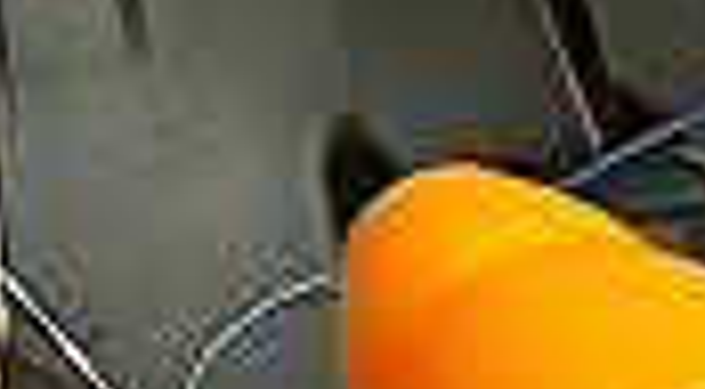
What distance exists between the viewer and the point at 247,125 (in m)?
0.43

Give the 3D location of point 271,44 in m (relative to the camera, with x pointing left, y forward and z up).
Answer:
(0.050, 0.446, 0.092)

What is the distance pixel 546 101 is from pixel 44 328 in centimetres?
37.6

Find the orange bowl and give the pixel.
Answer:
[587, 344]

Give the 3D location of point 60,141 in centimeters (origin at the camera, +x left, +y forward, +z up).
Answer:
(16.2, 39.0, 2.9)

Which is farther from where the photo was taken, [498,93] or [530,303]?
[498,93]

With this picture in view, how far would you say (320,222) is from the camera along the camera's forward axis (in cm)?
43.1

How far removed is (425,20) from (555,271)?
0.42 metres

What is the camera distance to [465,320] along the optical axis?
0.14 m

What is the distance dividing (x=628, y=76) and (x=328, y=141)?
23.3 centimetres

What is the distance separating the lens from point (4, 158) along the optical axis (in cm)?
37.8

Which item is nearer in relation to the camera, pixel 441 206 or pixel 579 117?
pixel 441 206

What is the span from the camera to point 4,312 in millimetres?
369

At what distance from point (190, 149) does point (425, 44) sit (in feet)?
0.66

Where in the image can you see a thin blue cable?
(206, 360)

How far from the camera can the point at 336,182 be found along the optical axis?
17.31 inches

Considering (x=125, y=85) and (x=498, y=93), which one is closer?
(x=125, y=85)

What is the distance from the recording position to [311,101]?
447 mm

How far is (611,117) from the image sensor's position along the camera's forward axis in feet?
1.77
